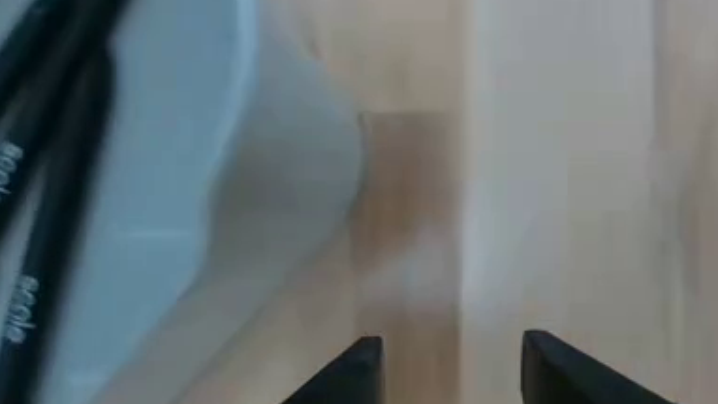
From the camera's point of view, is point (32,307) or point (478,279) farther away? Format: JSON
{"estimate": "point (32,307)"}
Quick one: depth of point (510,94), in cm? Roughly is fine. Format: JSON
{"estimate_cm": 14}
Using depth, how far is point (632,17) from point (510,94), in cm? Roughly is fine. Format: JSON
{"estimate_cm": 3}
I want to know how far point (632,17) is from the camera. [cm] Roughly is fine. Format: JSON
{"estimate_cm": 14}
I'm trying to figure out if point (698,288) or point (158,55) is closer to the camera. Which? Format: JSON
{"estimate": "point (698,288)"}
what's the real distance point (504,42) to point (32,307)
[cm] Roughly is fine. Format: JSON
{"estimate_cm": 14}
